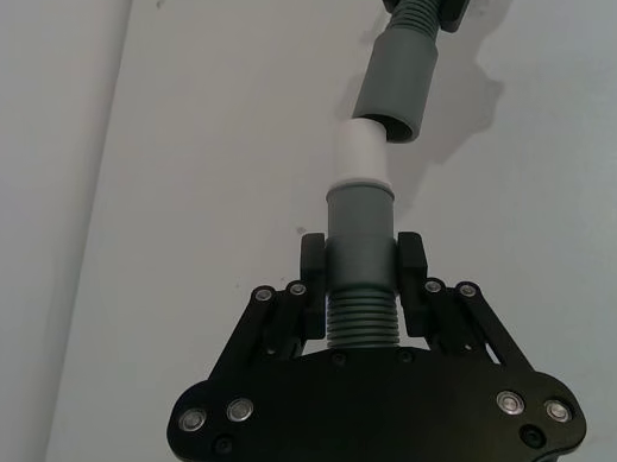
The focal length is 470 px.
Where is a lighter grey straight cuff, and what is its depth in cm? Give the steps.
Location: (405, 55)
Endpoints: (385, 126), (409, 29)
Span in the image = sqrt((409 - 385)**2 + (126 - 29)**2) = 100 px
Real span ~ 4.0 cm
Distance from the camera = focal length * real span / span in the image = 470 * 4.0 / 100 = 18.8 cm
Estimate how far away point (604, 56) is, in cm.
27.1
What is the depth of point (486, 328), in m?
0.123
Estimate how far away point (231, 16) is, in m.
0.367
